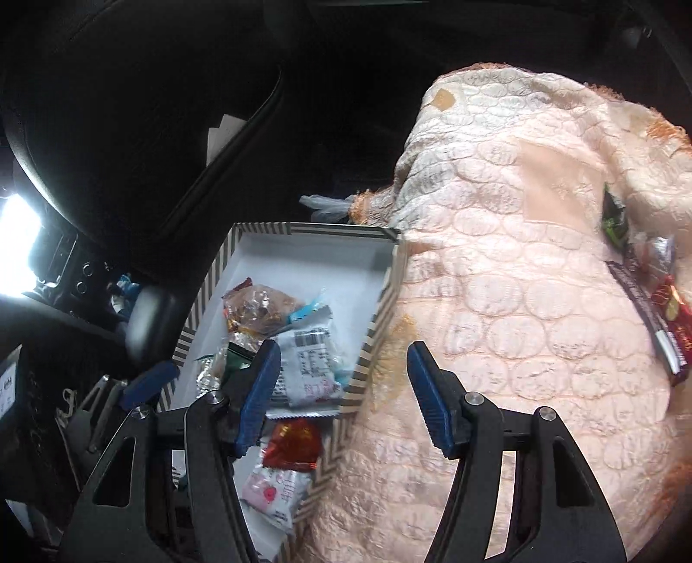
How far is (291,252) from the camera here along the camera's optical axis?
28.9 cm

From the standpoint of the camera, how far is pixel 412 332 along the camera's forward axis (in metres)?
0.189

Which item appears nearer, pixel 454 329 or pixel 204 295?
pixel 454 329

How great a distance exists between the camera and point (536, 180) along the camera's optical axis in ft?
0.658

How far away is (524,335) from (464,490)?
142 mm

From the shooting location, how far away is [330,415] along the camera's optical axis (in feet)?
0.571

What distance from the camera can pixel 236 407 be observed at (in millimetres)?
74

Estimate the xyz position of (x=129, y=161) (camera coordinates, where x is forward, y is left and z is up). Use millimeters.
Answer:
(226, 265, 150)

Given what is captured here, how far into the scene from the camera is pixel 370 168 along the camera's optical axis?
0.662m

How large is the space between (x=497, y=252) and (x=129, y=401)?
302mm

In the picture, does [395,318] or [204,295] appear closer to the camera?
[395,318]

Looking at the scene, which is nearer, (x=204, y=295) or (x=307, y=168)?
(x=204, y=295)

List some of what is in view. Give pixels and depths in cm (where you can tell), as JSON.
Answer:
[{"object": "peach blanket", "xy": [519, 303], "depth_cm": 15.7}, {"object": "green packet", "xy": [614, 221]}, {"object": "red-gold sweet", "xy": [668, 299]}, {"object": "dark red bar", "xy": [649, 321]}]

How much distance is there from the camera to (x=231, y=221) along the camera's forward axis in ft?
1.255

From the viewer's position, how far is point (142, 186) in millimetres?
254

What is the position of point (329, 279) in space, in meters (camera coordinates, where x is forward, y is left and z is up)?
(0.254, 0.013, 0.003)

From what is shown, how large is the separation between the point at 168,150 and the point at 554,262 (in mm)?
447

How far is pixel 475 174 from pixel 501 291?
0.123 metres
